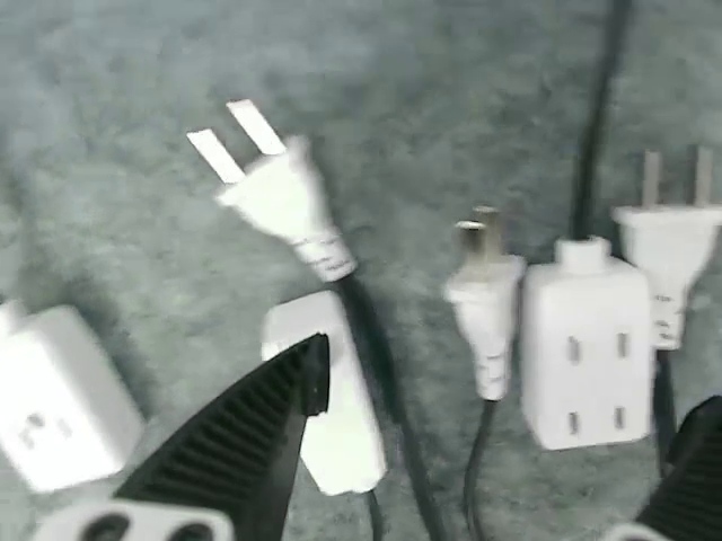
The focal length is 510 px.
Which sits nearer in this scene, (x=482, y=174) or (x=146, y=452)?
(x=482, y=174)

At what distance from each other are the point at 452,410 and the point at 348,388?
0.151 feet

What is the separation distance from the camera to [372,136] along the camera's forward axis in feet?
0.461

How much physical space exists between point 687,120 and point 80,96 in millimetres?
164

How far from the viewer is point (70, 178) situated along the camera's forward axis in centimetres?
14.6

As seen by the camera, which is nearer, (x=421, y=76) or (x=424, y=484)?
(x=421, y=76)

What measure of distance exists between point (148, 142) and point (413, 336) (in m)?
0.095

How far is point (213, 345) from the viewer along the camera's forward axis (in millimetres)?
160

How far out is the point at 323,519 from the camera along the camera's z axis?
179 millimetres

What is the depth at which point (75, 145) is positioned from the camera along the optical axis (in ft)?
0.472

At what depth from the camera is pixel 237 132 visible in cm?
14.1

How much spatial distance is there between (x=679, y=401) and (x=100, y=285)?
183 millimetres

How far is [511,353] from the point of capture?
0.518ft

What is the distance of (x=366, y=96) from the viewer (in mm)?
138

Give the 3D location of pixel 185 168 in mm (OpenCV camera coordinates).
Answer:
(-53, -29, 145)

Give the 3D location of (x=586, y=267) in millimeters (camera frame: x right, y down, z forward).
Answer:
(57, -1, 135)

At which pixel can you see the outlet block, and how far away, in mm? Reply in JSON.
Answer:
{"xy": [587, 355], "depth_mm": 134}
